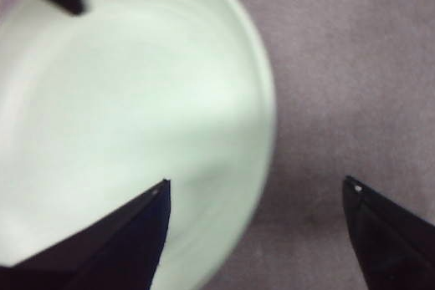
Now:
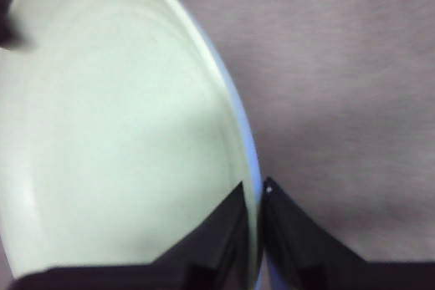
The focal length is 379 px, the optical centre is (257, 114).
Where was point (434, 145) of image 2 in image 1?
[427, 106]
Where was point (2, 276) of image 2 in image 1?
hidden
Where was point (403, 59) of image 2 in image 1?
[406, 27]
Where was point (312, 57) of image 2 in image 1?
[320, 22]
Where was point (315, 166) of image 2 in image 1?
[316, 123]
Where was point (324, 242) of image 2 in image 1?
on the gripper
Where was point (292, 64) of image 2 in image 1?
[301, 29]
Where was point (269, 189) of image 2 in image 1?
on the gripper
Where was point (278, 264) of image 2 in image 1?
on the gripper
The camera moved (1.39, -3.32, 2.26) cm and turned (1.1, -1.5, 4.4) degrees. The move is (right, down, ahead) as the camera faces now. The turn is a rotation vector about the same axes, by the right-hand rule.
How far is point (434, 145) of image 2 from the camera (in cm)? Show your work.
In image 1: (427, 106)
Lens distortion: small
Corrected for the turn = (427, 106) rotated by (-1.1, 1.5, -4.4) degrees = (438, 100)
Disparity in y = 100 − 145 = -45 px
Pixels from centre = 100 − 114 = -14 px
Depth = (focal length × move down − pixels from centre × move ahead) / disparity = (379 × (-3.32) − (-14) × 2.26) / (-45) = (-1258.28 − (-31.64)) / (-45) = -1226.64 / (-45) = 27.3 cm
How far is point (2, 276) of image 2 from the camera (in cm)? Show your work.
In image 1: hidden, so can't triangulate
Estimated depth ≈ 58.4 cm
